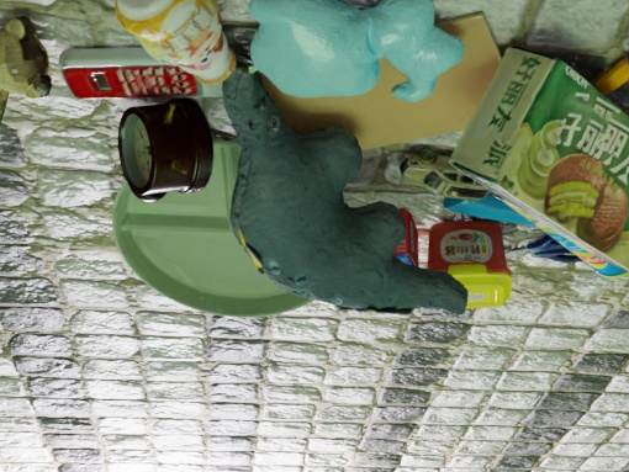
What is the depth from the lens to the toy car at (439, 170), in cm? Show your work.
Opposite edges: (400, 161), (489, 193)
Physical size across the line of sight ≈ 9.0 cm
Apparent size = √((489 - 400)² + (193 - 161)²) = 95 px
Focal length ≈ 1130 px
Depth = focal length · physical size / apparent size = 1130 · 9.0 / 95 = 107.1 cm
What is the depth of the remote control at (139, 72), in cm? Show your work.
Opposite edges: (66, 85), (217, 85)
Physical size across the line of sight ≈ 12.4 cm
Apparent size = 217 - 66 = 151 px
Depth = focal length · physical size / apparent size = 1130 · 12.4 / 151 = 92.8 cm
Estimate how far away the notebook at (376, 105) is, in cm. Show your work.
Opposite edges: (294, 129), (501, 53)
Physical size across the line of sight ≈ 19.0 cm
Apparent size = √((501 - 294)² + (129 - 53)²) = 221 px
Depth = focal length · physical size / apparent size = 1130 · 19.0 / 221 = 97.1 cm
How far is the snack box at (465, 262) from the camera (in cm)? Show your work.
Opposite edges: (469, 219), (469, 309)
Physical size across the line of sight ≈ 9.4 cm
Apparent size = 309 - 219 = 90 px
Depth = focal length · physical size / apparent size = 1130 · 9.4 / 90 = 118.0 cm
